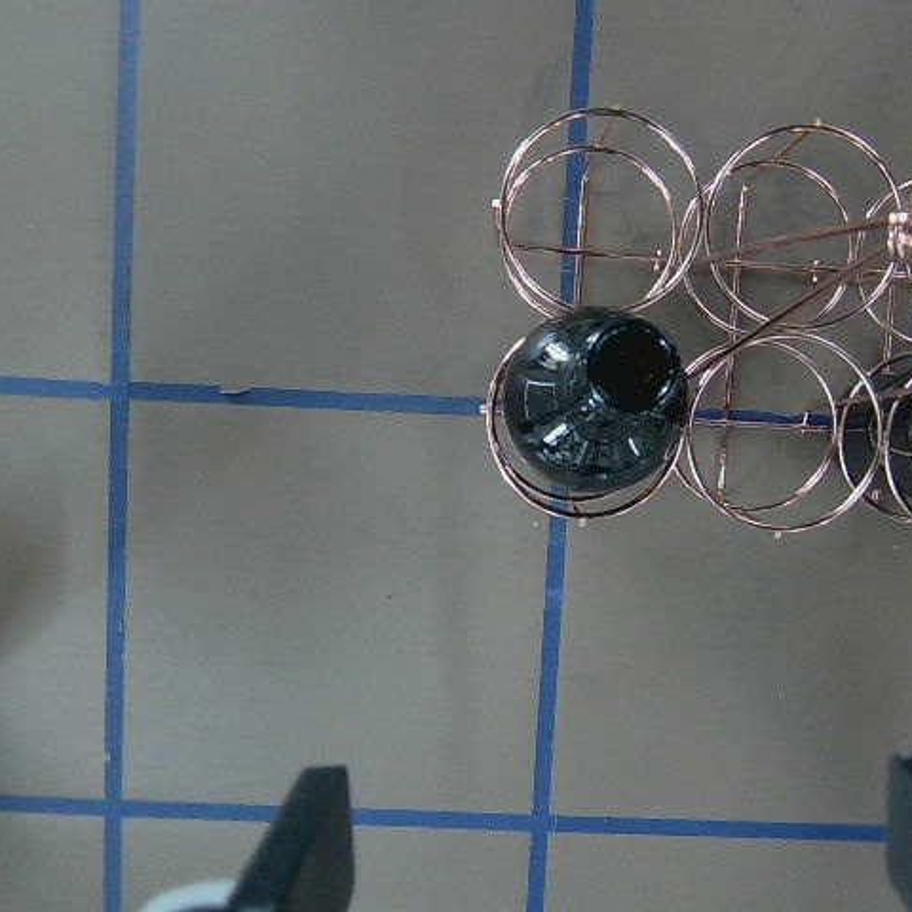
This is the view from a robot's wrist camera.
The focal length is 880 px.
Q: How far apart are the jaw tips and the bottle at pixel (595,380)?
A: Around 109 mm, I'd say.
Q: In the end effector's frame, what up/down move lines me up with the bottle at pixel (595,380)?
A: Move the gripper 72 mm up.
